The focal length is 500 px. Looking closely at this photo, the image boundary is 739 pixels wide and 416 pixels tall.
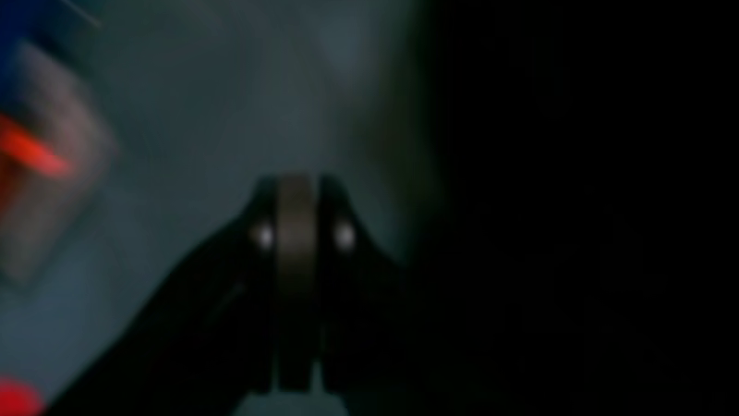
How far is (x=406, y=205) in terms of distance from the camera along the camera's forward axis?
0.584 feet

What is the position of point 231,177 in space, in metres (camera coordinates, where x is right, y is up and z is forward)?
(-0.060, 0.013, 0.212)

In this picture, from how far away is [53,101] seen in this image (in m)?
0.276

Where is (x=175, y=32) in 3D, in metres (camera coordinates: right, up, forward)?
(-0.095, 0.085, 0.241)

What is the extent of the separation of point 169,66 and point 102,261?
0.103 metres

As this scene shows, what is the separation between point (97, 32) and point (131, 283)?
0.472 ft

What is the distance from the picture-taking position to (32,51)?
28.3 centimetres

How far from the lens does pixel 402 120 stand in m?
0.183

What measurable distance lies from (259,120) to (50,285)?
15.9cm

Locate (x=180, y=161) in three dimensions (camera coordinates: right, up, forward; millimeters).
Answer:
(-88, 22, 226)

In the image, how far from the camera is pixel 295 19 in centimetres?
21.1

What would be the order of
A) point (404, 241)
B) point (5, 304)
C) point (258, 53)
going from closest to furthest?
point (404, 241), point (258, 53), point (5, 304)

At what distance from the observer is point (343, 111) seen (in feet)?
0.638

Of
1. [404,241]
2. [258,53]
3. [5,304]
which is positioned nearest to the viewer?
[404,241]

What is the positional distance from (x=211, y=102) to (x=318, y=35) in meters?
0.057

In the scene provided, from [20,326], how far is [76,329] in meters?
0.053

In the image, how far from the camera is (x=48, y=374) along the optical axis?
24.6 cm

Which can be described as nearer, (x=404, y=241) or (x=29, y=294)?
(x=404, y=241)

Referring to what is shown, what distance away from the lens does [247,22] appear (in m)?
0.223

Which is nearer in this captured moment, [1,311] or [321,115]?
[321,115]

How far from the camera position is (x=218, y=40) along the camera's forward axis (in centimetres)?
22.8

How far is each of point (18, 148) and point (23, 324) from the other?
10.2 centimetres

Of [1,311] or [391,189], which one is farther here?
[1,311]
